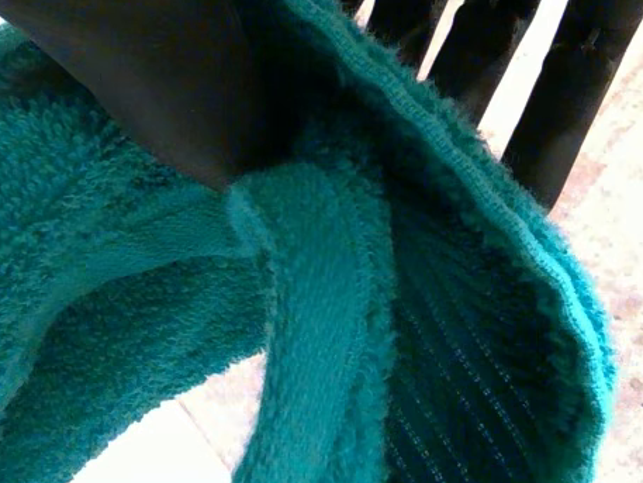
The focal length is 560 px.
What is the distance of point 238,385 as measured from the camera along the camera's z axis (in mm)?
740

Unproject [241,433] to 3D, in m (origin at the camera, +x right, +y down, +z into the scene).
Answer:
(-0.101, 0.241, 0.724)

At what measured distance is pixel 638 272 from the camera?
574 mm

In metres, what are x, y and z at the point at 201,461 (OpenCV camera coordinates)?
(-0.143, 0.263, 0.691)

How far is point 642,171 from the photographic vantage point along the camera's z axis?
0.59m

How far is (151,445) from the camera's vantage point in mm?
648

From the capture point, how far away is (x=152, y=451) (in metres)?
0.64

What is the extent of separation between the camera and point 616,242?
0.59 m

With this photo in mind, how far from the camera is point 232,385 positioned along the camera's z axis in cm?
74.3

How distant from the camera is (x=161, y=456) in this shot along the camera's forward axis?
2.113 feet

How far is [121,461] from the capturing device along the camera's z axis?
1.954ft
